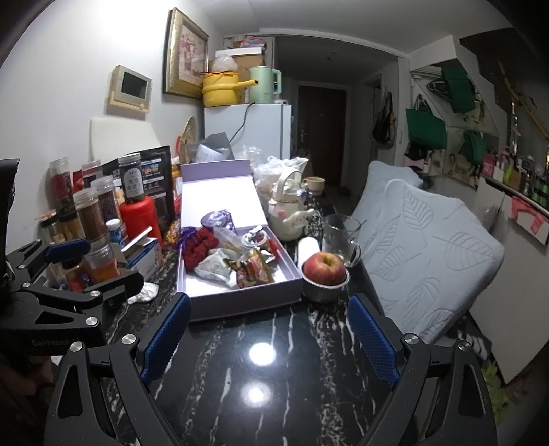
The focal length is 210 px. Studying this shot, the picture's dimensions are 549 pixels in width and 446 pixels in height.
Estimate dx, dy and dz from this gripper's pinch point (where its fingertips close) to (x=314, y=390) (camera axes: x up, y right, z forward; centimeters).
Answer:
(-18.1, 6.1, 10.0)

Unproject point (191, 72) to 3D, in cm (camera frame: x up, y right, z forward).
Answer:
(89.7, -43.7, 85.6)

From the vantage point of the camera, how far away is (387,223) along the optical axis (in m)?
0.568

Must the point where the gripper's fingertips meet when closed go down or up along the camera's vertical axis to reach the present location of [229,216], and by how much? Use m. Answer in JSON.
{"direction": "up", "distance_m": 0.081}

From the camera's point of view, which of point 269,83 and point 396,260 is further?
point 269,83

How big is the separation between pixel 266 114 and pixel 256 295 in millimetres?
1052

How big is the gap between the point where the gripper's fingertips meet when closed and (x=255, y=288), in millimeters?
225

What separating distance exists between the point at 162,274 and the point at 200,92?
3.710ft

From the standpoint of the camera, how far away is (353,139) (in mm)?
3319

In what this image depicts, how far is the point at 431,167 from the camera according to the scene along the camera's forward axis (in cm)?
155.5

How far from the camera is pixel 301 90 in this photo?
3.236m

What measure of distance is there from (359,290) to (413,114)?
1851 millimetres

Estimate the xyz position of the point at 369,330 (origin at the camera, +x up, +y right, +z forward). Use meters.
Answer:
(-0.049, 0.050, 0.091)

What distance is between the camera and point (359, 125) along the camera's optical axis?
3024mm

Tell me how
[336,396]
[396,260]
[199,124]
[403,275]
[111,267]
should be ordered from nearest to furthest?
[336,396]
[111,267]
[403,275]
[396,260]
[199,124]

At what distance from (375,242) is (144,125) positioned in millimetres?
958

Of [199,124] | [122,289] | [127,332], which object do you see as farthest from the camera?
[199,124]

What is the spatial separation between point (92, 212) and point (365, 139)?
351.1 centimetres

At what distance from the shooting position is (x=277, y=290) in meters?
0.363

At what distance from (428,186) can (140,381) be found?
8.062ft

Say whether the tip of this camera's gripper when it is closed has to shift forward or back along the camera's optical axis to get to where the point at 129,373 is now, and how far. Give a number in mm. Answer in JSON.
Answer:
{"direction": "back", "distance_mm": 77}

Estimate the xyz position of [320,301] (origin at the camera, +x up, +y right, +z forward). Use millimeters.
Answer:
(-126, 95, 375)

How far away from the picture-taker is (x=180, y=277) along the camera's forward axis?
37.3cm

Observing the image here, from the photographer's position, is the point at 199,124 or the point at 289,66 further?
the point at 289,66

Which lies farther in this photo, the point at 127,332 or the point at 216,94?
the point at 216,94

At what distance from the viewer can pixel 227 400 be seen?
0.215m

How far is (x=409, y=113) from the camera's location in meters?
1.358
